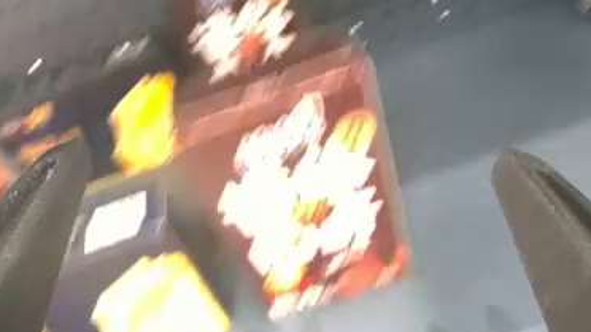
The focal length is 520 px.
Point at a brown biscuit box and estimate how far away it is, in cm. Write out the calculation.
Location: (286, 161)
Edge pixels: (203, 201), (388, 147)
Span in pixels = sqrt((388 - 203)^2 + (201 - 147)^2) = 193 px
True span ≈ 9.1 cm
Distance from the camera = focal length * true span / span in pixels = 520 * 9.1 / 193 = 24.5 cm
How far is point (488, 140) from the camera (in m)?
0.38
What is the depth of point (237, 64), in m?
0.41
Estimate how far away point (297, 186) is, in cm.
25.1
